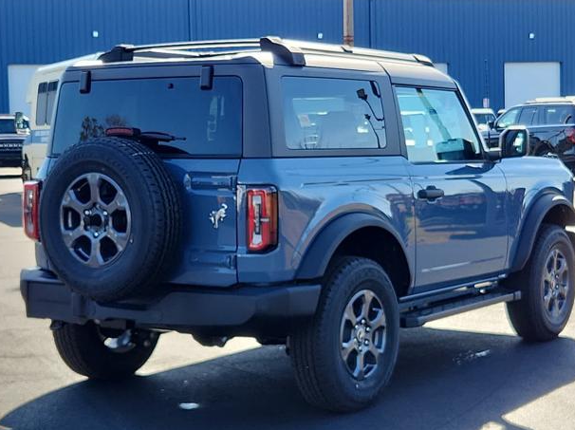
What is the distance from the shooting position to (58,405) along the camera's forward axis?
19.5 feet

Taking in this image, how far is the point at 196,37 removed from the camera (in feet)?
139

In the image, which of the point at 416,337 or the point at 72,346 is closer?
the point at 72,346

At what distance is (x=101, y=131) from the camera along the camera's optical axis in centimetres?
590

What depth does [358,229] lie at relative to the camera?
18.7ft

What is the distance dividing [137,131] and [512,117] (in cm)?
1981

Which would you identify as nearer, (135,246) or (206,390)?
(135,246)

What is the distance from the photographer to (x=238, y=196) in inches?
205

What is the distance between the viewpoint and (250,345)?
758cm

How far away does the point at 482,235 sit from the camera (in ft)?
22.7

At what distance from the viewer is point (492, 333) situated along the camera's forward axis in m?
7.96

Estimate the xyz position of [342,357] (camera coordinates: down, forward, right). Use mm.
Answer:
(786, 5604, 301)

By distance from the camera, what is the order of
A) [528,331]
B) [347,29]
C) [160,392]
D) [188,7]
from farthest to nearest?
[188,7] → [347,29] → [528,331] → [160,392]

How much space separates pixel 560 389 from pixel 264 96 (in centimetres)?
262

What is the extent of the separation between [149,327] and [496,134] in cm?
1985

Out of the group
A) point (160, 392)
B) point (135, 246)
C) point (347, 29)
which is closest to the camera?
point (135, 246)

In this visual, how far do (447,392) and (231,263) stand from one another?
1796 millimetres

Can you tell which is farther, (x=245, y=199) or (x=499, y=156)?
(x=499, y=156)

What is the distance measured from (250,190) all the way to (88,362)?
1.90 metres

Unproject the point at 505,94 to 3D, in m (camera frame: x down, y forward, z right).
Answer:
(-5.61, 47.25, 10.14)

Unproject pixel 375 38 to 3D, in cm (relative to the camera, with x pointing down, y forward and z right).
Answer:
(-778, 4477, 387)

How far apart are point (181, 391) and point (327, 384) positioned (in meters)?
1.19

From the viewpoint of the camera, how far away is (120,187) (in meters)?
5.19
